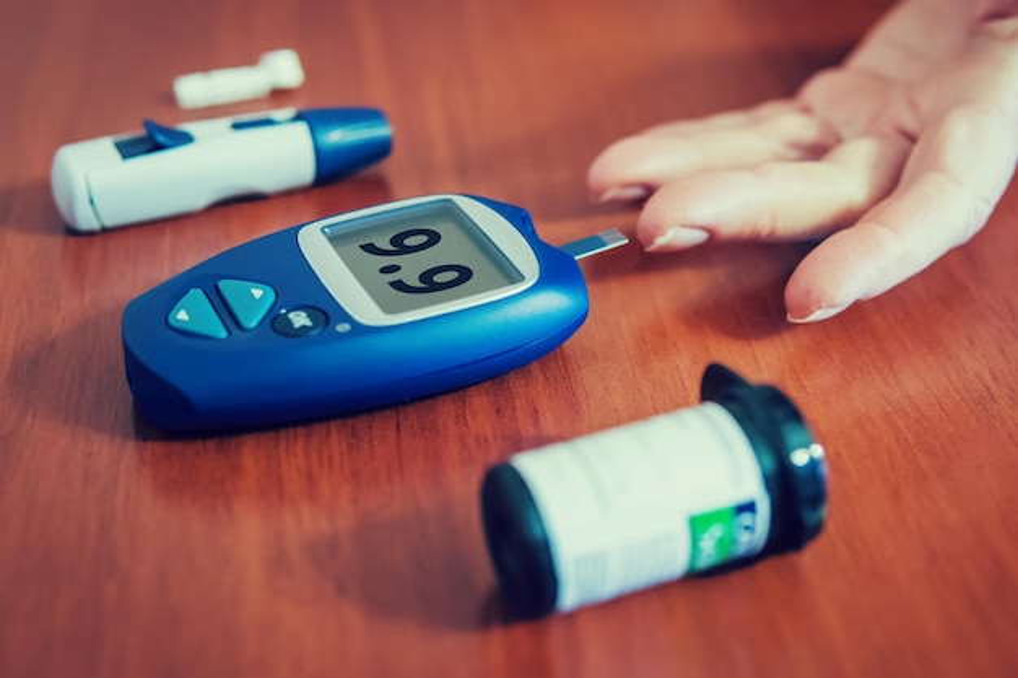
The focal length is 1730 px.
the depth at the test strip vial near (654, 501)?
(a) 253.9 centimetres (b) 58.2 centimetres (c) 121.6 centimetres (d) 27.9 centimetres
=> d
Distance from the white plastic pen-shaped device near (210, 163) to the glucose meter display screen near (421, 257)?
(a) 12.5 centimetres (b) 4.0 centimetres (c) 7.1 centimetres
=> c
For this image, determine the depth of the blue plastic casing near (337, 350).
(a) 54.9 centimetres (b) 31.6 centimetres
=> b
